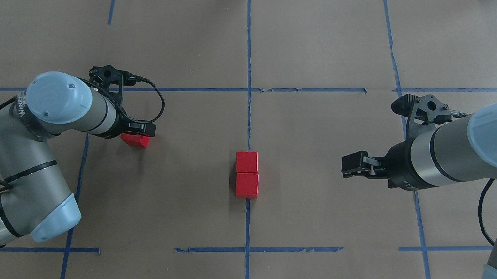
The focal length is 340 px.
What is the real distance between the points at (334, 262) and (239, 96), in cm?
46.2
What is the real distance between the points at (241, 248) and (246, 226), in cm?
4.8
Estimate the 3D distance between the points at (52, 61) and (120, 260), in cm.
57.3
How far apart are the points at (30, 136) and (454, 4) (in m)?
1.114
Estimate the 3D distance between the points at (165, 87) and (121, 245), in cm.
40.1
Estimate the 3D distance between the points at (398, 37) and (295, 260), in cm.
66.8
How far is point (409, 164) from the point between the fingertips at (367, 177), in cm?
15.9
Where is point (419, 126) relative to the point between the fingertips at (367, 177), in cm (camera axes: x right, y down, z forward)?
2.4, -9.2, -15.1
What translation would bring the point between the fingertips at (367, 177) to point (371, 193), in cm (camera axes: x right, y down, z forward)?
6.6, 6.3, 17.2
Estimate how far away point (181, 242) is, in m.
0.761
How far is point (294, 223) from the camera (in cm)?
77.8
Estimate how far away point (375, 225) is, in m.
0.776
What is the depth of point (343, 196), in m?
0.800
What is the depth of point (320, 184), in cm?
80.9
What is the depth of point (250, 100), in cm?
88.8
